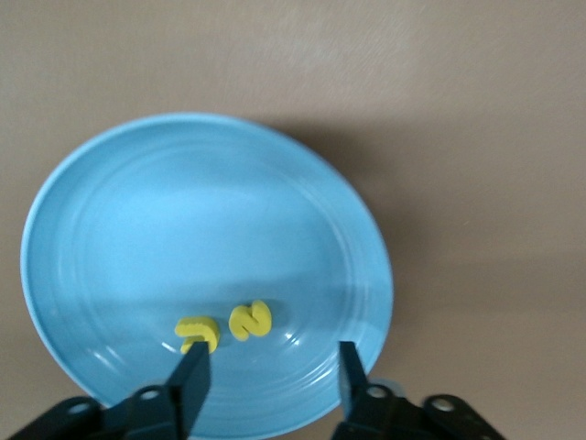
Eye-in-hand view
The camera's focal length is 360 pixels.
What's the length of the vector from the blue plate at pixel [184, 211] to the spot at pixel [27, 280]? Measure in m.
Straight line: 0.090 m.
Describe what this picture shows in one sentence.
A round blue plate with two small yellow curved pieces on it rests on a plain beige-brown surface, with black gripper fingers at the bottom of the view.
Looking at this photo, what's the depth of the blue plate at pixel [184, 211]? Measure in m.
Close to 0.189 m.
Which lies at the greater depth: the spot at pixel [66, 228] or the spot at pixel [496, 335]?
I'd go with the spot at pixel [496, 335].
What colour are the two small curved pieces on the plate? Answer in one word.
Yellow
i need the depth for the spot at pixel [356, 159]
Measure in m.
It's 0.185 m away.
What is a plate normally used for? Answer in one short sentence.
A plate is normally used for holding or serving food.
